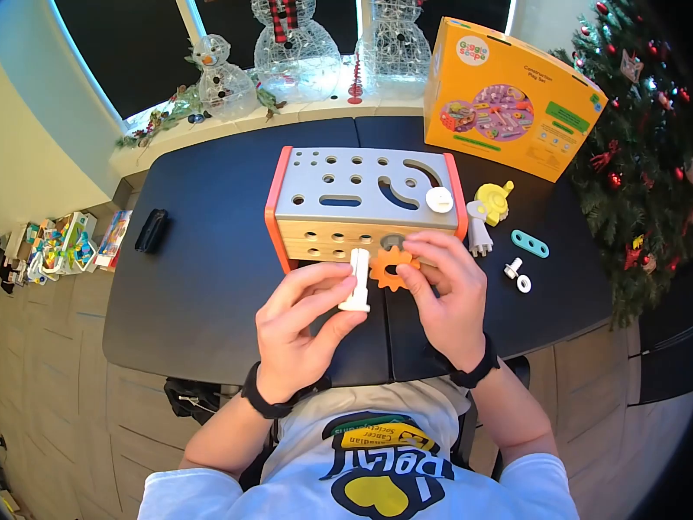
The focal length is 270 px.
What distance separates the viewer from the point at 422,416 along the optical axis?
405mm

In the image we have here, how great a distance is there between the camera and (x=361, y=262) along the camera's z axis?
23.8 centimetres

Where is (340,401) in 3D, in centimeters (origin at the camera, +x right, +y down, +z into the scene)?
(-0.5, 25.4, 43.3)

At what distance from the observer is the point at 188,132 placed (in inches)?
48.88

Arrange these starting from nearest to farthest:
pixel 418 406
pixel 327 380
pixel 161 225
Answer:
pixel 327 380 < pixel 418 406 < pixel 161 225

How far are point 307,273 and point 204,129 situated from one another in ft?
4.832

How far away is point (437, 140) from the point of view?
1.829ft

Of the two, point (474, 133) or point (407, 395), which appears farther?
point (474, 133)

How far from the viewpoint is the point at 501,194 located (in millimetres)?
472

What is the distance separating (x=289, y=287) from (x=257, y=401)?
13.6 centimetres

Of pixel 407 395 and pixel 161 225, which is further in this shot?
pixel 161 225

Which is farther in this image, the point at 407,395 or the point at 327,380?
the point at 407,395

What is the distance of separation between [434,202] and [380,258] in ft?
0.312

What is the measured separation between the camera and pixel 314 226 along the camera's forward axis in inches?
13.12

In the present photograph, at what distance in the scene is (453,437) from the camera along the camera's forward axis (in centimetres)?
42.5

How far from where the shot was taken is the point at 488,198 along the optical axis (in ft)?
1.537

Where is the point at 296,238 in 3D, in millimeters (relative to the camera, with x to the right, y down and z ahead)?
(-67, -28, 353)

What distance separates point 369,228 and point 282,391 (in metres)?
0.214

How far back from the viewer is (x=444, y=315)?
241mm

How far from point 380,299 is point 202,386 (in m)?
0.619

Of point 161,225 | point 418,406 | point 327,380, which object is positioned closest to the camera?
point 327,380

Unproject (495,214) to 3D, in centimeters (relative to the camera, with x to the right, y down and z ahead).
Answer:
(29.5, -8.6, 46.1)

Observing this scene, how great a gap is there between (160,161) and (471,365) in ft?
2.869
